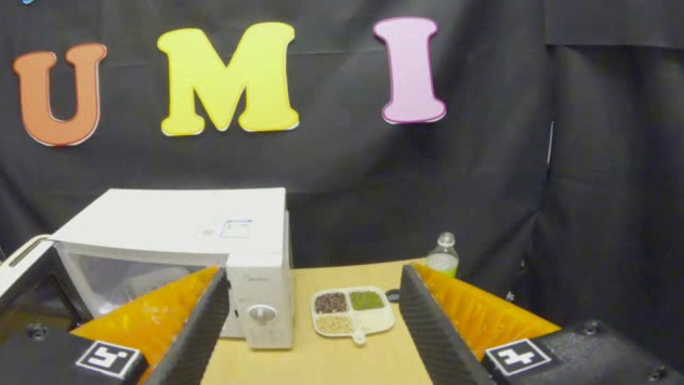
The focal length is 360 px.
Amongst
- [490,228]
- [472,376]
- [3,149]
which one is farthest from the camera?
[490,228]

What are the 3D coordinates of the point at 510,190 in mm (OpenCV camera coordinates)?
(513, 12, 969)

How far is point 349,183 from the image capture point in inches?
35.42

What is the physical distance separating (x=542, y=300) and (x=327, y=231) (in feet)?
2.562

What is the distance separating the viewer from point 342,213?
0.929 meters

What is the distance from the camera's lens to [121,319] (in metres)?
0.095

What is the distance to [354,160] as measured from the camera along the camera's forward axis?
874 millimetres

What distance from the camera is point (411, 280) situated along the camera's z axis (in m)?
0.141

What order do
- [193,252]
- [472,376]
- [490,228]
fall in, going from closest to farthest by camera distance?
[472,376], [193,252], [490,228]

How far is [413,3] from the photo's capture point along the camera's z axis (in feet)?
2.459

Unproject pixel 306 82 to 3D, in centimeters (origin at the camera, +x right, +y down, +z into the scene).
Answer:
(-8.4, -30.5, 80.6)

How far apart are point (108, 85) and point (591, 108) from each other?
4.195 ft

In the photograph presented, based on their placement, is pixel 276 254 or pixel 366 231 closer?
pixel 276 254

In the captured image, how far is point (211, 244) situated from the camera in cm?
49.7

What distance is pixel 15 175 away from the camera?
63.4 centimetres

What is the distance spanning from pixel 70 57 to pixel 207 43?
0.391 metres

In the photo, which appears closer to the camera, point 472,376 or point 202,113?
point 472,376

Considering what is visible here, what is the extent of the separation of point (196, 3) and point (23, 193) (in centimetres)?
77.2

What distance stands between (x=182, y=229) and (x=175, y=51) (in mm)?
529

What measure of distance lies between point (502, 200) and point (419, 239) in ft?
0.946

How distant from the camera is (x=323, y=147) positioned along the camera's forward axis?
2.821ft

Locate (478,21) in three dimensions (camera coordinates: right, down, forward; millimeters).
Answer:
(391, -504, 779)
